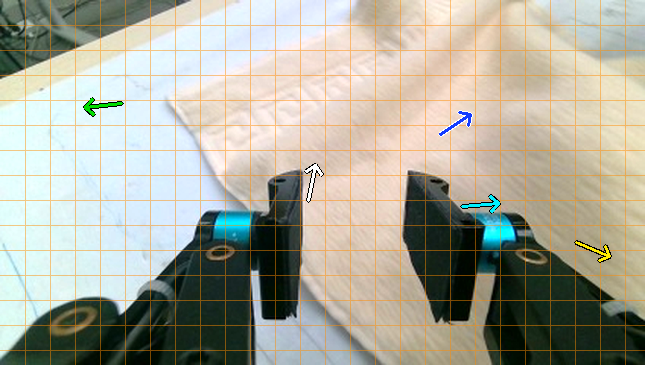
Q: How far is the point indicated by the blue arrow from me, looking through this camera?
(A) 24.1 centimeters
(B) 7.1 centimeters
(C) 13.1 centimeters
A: (A) 24.1 centimeters
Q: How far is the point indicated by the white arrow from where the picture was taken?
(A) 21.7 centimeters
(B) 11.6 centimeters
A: (A) 21.7 centimeters
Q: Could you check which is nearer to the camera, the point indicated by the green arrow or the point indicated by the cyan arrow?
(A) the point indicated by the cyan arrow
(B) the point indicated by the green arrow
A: (A) the point indicated by the cyan arrow
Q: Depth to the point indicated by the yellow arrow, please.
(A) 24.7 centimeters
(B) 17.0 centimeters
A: (B) 17.0 centimeters
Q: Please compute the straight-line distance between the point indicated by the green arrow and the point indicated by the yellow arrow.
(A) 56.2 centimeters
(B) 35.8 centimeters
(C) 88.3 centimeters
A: (B) 35.8 centimeters
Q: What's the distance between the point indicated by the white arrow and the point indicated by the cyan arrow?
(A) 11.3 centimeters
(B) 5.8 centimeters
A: (A) 11.3 centimeters
